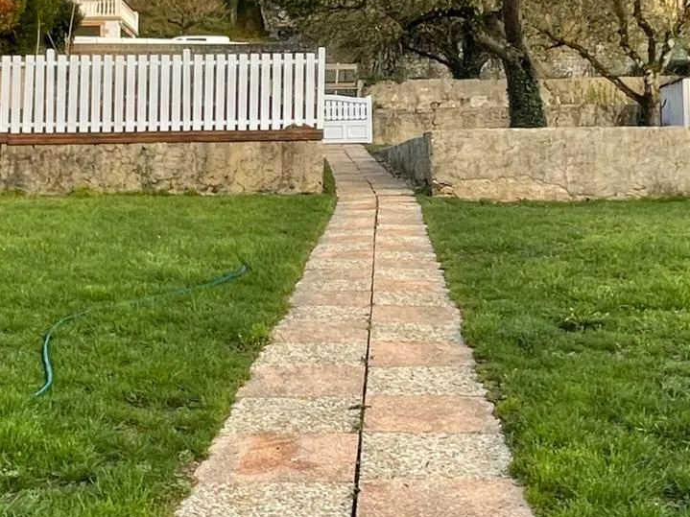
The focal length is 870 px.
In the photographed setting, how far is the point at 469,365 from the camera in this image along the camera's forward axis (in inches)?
147

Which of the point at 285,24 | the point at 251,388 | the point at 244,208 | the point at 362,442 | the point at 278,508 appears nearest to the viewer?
the point at 278,508

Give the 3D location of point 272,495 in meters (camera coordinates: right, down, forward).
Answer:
(-0.19, 0.64, 2.56)

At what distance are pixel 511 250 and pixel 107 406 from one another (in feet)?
12.0

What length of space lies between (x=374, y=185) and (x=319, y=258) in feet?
16.4

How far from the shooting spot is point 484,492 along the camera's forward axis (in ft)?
8.22

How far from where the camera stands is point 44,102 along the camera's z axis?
10.5 metres

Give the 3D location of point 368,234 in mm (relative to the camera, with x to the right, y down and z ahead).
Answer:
(203, -215, 7361)

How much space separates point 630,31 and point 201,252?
1291 centimetres

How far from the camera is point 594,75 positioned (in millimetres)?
20737

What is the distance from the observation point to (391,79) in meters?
26.8

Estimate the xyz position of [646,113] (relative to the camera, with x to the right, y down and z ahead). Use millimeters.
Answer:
(4844, -2316, 13508)

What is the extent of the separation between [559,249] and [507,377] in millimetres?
2729

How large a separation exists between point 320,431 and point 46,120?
8.51 metres

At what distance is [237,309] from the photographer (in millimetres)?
4677

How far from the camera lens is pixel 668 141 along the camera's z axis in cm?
940

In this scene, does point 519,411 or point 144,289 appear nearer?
point 519,411

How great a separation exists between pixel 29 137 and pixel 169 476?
28.3 feet

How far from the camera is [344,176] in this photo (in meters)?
13.0

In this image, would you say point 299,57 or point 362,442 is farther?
point 299,57

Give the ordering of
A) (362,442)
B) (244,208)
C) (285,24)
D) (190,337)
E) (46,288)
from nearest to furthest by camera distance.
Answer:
(362,442)
(190,337)
(46,288)
(244,208)
(285,24)

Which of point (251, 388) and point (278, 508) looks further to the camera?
point (251, 388)

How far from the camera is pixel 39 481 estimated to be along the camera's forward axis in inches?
104
